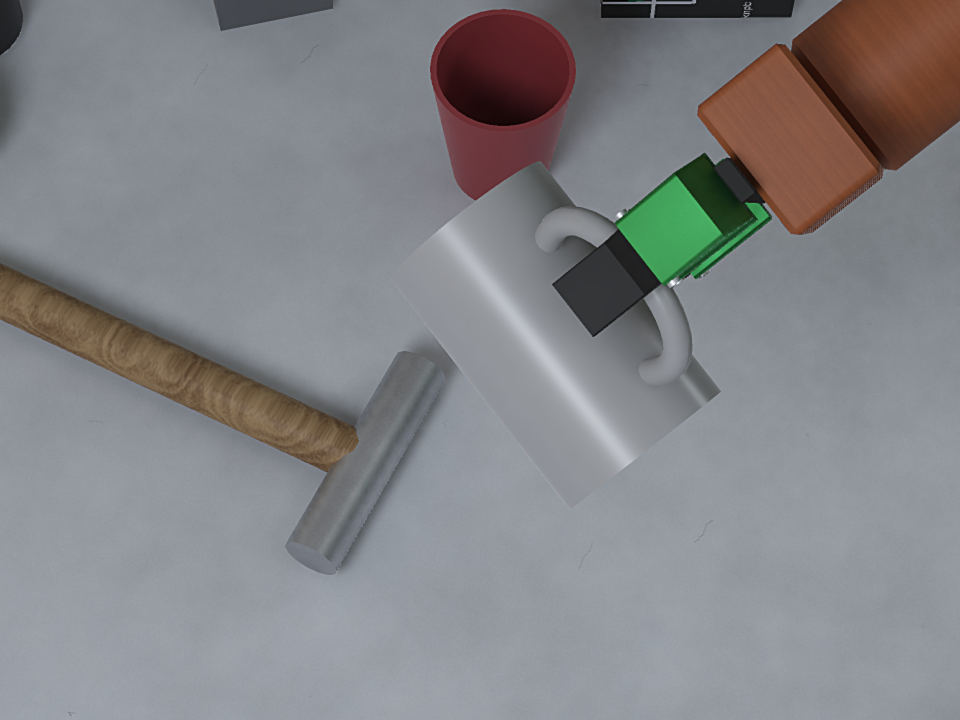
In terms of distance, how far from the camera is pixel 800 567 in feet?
3.909

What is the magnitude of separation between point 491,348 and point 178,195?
0.437m

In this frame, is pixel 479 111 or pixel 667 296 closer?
pixel 667 296

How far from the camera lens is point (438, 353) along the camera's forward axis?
124.1 centimetres

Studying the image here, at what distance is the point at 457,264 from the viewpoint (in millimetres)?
876

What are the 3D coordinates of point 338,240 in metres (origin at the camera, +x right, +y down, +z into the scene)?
(-0.070, -0.059, 1.270)

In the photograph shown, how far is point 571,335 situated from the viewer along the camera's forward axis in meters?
0.872

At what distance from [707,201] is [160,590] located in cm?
46.1

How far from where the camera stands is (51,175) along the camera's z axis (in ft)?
4.217

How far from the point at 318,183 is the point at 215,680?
0.872ft

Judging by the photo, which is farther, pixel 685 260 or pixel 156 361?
pixel 156 361

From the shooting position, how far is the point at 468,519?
3.942 feet

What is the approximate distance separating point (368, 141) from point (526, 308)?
0.439m

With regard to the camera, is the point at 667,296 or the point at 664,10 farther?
the point at 664,10

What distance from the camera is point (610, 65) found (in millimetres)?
1318

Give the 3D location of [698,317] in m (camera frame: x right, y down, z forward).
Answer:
(0.107, -0.021, 1.251)

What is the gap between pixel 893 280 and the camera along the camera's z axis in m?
1.262
